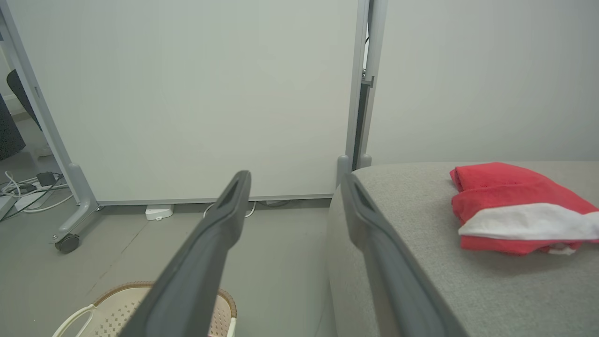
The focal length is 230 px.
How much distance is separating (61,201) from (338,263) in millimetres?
1289

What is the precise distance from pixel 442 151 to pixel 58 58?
1267mm

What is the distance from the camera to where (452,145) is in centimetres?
80.4

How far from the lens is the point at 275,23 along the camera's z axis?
622mm

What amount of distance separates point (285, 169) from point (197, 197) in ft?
1.173

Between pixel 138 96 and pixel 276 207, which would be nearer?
pixel 138 96

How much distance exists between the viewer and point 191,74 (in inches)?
26.55

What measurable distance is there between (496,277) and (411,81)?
616mm

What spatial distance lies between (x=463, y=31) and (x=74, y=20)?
1093 millimetres

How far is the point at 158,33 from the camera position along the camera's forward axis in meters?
0.623

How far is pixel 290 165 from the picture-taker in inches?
32.45

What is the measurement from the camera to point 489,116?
29.60 inches

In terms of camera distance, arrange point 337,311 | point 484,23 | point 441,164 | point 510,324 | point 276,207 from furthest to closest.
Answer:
point 276,207 → point 484,23 → point 441,164 → point 337,311 → point 510,324

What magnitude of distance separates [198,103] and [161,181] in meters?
0.342

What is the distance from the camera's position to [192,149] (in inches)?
30.85

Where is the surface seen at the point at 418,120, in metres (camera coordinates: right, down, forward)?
(0.401, -0.156, 0.757)

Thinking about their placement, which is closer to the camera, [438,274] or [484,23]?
[438,274]

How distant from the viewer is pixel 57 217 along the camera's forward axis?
902 millimetres

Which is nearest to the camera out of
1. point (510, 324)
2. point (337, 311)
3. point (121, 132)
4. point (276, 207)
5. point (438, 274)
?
point (510, 324)

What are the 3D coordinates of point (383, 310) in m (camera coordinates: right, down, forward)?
(0.024, 0.039, 0.062)

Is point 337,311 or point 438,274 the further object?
point 337,311

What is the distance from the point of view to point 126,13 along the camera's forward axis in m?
0.597

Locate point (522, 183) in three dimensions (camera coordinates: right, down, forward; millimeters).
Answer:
(235, 18, 229)
